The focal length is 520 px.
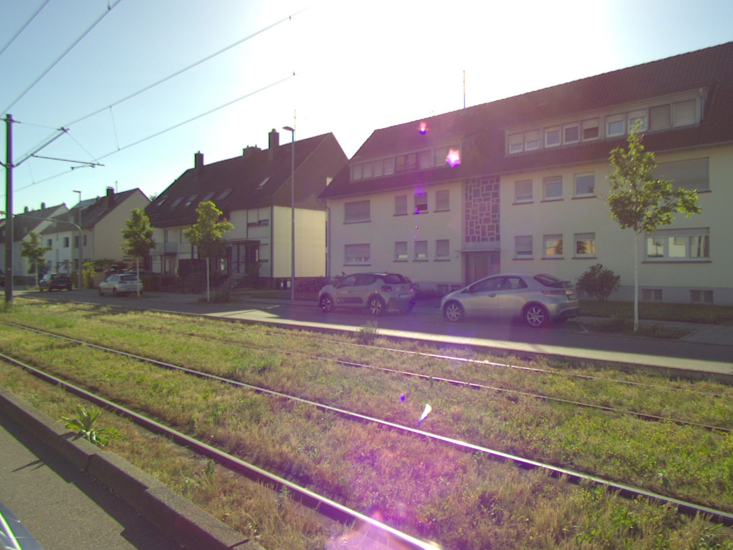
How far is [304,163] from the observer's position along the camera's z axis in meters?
40.8

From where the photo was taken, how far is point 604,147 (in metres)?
21.3

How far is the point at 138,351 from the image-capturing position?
34.0 ft

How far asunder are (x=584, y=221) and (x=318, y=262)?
23.8 m

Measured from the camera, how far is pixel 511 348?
32.3ft

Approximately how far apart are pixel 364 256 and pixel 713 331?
21.9 meters

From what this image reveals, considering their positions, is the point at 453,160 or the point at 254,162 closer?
the point at 453,160

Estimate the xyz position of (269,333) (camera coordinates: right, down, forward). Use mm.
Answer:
(-2396, 1415, 13109)

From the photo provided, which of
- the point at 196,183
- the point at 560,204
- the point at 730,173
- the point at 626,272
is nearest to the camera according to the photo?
the point at 730,173

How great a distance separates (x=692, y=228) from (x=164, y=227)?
42.3 meters

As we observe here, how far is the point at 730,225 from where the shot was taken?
59.3 ft

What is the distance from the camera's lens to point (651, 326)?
11.9 metres

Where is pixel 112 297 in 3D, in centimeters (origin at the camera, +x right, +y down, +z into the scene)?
(-1628, 135, 3470)

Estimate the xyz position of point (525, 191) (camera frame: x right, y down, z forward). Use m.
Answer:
(7.64, -3.91, 24.16)

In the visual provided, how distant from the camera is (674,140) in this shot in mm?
19109

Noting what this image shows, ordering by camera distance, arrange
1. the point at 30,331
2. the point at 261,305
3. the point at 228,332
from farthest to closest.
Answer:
the point at 261,305, the point at 30,331, the point at 228,332

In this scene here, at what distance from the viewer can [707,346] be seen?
1000 centimetres

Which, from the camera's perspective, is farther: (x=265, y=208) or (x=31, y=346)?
(x=265, y=208)

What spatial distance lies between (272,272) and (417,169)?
14.8 meters

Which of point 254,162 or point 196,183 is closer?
point 254,162

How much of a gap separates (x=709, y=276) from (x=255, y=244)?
29986mm

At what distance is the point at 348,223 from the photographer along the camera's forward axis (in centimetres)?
3314

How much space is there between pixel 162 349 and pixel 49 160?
14.6 metres
